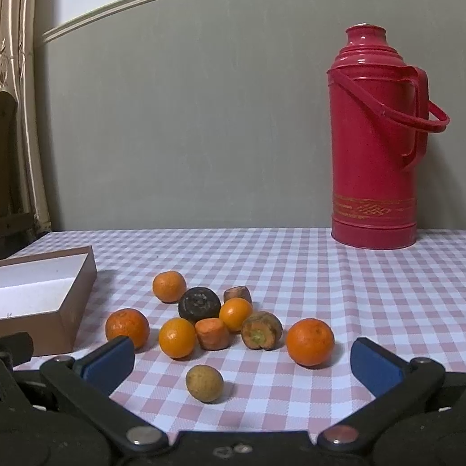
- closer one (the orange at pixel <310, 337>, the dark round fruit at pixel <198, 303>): the orange
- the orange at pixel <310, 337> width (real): 3.8 centimeters
